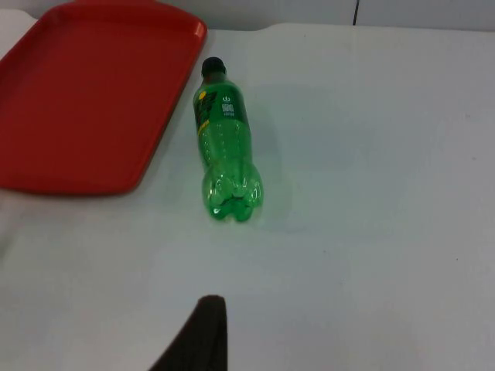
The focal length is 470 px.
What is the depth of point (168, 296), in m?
0.432
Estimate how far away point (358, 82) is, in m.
0.636
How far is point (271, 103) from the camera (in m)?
0.610
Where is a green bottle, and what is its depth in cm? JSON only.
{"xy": [233, 188], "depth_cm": 45.7}
